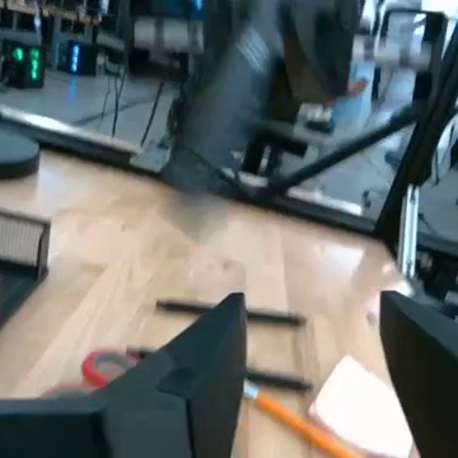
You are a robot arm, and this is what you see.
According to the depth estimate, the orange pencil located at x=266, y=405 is 11.4 in from the camera.
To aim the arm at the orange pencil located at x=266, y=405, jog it 0.6 in left and 6.2 in down.
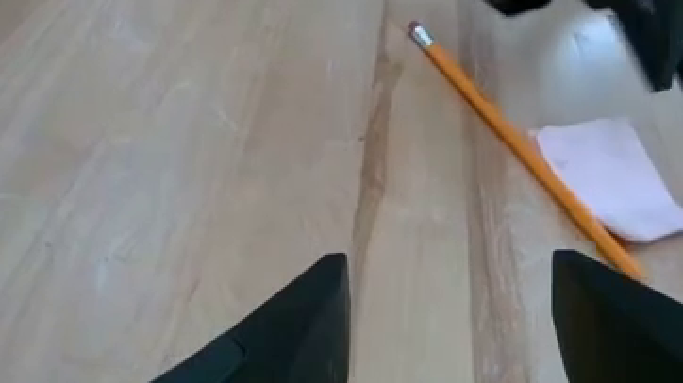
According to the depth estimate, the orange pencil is 11.8 in from the camera.
